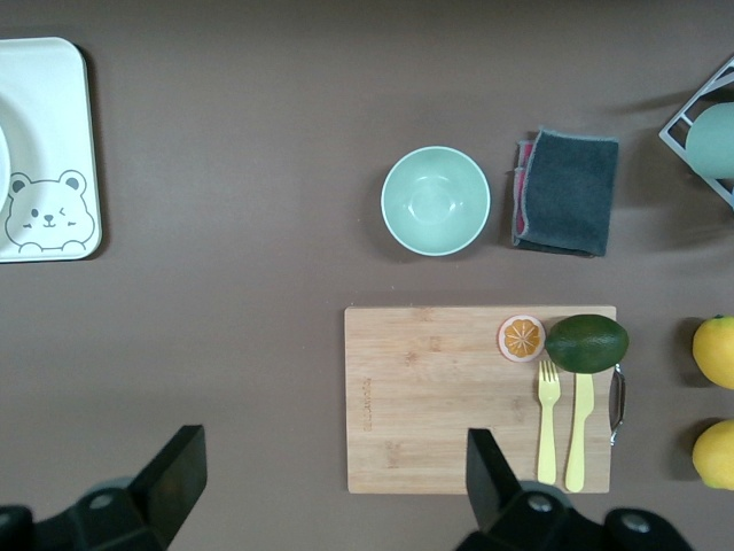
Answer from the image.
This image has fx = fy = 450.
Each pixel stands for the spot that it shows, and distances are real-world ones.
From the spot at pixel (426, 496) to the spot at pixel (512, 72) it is 0.54 metres.
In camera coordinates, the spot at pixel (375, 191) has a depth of 0.55 metres.
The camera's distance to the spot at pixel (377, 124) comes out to 0.54 metres.
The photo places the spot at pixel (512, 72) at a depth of 0.53 metres.
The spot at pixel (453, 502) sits 0.57 metres from the camera.
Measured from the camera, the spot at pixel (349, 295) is 0.56 metres away.
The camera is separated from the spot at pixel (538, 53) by 0.53 metres.
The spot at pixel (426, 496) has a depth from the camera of 0.57 metres.
